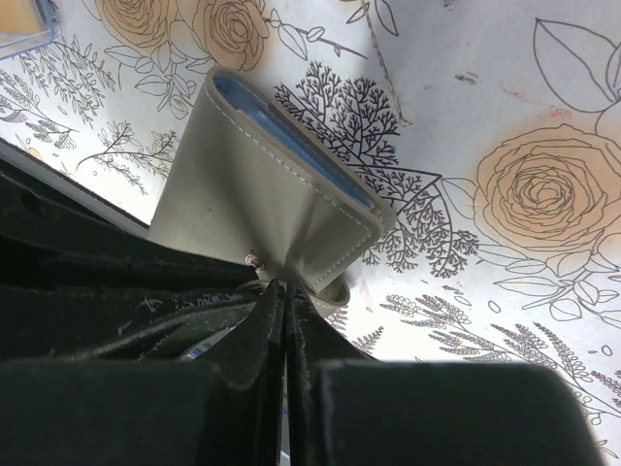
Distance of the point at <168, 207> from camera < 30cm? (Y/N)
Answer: Y
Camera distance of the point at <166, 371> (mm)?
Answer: Somewhere near 33mm.
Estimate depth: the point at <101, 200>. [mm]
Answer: The point at <101, 200> sits about 226mm away.
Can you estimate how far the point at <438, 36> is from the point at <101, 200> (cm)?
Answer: 19.2cm
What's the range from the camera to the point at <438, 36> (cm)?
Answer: I'd estimate 10.7cm.
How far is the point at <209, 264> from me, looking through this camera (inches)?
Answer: It's about 5.3in away.
